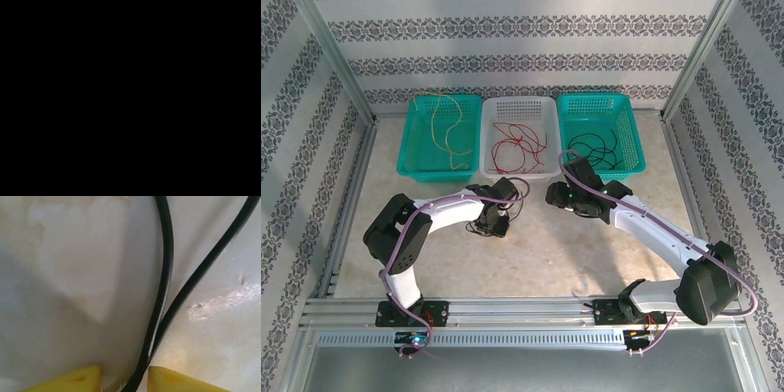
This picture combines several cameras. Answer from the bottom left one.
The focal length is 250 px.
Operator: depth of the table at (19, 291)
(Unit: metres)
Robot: 0.081 m.
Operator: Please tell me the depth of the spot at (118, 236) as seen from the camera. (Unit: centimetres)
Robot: 7.8 cm.
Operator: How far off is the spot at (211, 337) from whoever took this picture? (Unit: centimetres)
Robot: 9.4 cm.
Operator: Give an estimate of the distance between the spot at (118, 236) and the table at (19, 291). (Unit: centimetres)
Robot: 3.7 cm.
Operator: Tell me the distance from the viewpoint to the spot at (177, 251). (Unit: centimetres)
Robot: 8.1 cm.
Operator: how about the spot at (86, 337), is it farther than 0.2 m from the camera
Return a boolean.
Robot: False
